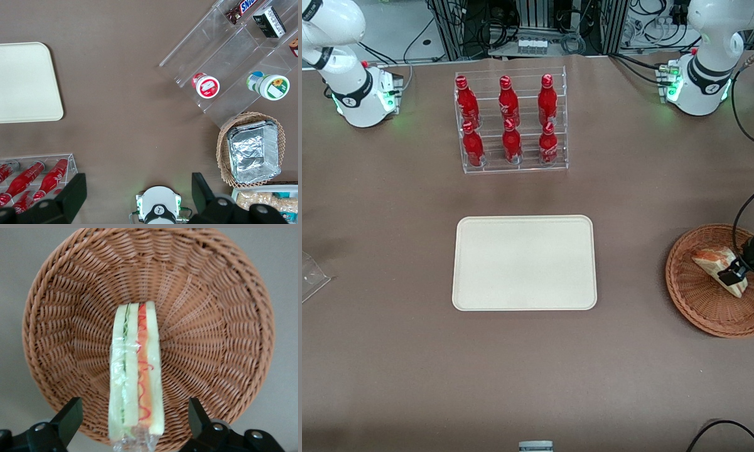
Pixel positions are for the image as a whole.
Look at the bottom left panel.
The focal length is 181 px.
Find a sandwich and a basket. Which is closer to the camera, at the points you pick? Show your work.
Sandwich: pixel (137, 373), depth ≈ 17.5 cm
Basket: pixel (219, 321), depth ≈ 24.1 cm
Comparison: 17.5 < 24.1
Closer: sandwich
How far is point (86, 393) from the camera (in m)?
0.27
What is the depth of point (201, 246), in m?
0.19
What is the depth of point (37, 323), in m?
0.21
